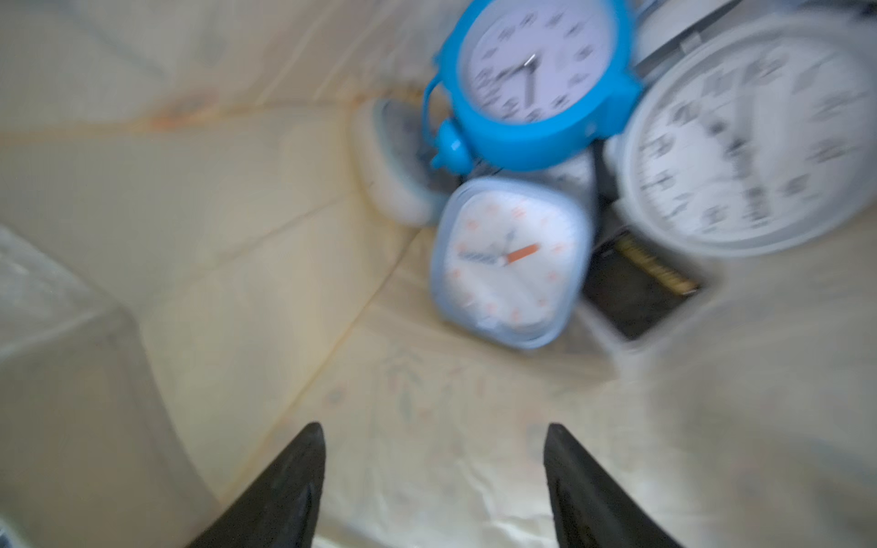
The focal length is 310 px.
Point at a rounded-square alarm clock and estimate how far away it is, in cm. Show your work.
Pixel: (516, 233)
Edges: (436, 242), (582, 281)
Size in the image = sqrt((582 - 436)**2 + (281 - 242)**2) = 151 px
Real size ~ 9.9 cm
Distance from the camera = focal length * real size / size in the image = 310 * 9.9 / 151 = 20.3 cm
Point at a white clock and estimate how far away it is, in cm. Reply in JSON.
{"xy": [747, 162], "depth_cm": 14.5}
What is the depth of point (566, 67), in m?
0.17
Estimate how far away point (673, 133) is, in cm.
15.7
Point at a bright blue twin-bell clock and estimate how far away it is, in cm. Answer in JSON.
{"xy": [543, 88], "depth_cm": 17.5}
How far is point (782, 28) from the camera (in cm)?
12.9
